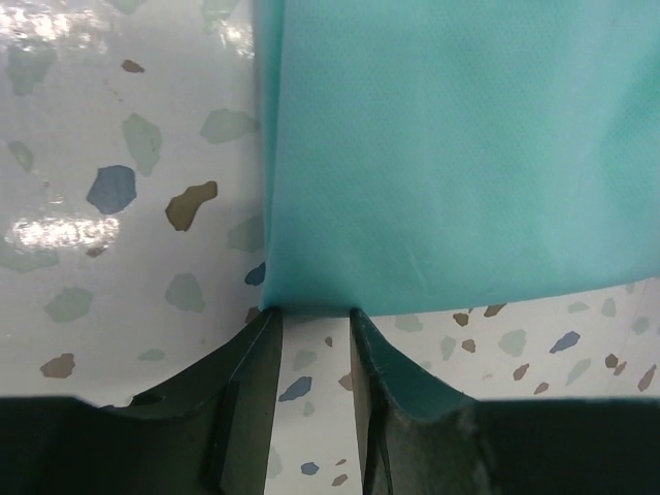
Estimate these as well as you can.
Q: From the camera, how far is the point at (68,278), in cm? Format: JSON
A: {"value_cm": 12}
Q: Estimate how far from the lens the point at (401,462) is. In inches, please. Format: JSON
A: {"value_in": 2}
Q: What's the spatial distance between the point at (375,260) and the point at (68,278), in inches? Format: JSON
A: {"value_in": 4}
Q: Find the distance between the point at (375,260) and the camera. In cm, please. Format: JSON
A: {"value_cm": 16}
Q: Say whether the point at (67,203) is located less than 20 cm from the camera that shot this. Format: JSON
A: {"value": true}
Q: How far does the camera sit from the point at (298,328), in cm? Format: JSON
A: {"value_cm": 16}
